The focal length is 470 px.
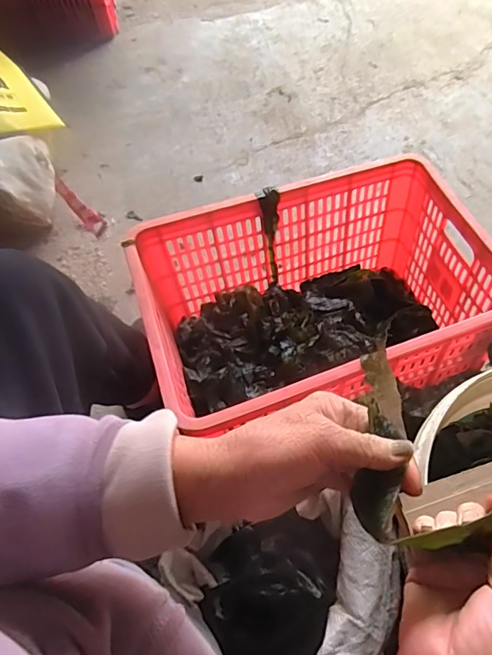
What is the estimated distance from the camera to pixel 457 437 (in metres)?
0.487

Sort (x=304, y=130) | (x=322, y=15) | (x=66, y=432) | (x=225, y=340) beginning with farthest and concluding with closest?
(x=322, y=15)
(x=304, y=130)
(x=225, y=340)
(x=66, y=432)

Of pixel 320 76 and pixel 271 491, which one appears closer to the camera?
pixel 271 491

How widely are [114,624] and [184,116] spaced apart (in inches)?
50.88

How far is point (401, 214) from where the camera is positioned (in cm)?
87.9

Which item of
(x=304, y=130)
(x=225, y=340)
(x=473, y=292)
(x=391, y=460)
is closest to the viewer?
(x=391, y=460)

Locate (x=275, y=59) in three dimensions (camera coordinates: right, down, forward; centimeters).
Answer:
(10.5, -84.2, 148.7)

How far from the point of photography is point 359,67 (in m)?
1.434

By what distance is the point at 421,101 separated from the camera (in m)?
1.324

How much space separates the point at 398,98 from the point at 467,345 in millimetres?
982

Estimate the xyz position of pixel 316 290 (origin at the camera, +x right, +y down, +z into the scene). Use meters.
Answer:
(0.148, -0.074, 0.938)

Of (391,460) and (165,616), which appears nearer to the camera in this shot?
(391,460)

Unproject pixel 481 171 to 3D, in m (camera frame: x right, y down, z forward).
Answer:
(0.614, -0.408, 1.146)

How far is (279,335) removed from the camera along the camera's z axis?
0.802 metres

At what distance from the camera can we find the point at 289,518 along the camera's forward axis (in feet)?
2.066

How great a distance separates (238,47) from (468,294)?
121.0 cm

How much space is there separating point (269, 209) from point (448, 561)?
0.607 meters

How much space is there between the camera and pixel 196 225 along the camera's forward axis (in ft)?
2.520

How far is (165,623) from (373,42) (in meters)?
1.717

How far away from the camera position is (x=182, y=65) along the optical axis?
1.467 meters

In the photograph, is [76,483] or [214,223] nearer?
[76,483]

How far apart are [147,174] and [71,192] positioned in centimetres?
18.4

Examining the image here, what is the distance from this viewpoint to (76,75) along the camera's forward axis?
146.0 centimetres
